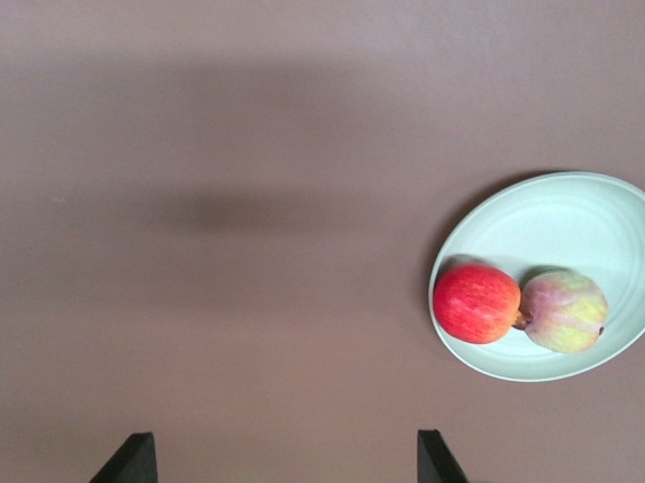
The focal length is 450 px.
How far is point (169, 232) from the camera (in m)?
0.456
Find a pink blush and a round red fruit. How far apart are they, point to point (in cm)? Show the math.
Pink blush: pixel (565, 311), depth: about 39.1 cm
Round red fruit: pixel (476, 303), depth: about 39.2 cm
Gap across the image: about 7.9 cm
Depth gap = 39.2 - 39.1 = 0.1 cm
Distance = sqrt(gap across the image^2 + depth gap^2) = sqrt(7.9^2 + 0.1^2) = 7.9 cm
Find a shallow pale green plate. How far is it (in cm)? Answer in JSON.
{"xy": [624, 218], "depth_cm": 41.3}
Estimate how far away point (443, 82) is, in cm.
37.4
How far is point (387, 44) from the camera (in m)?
0.364
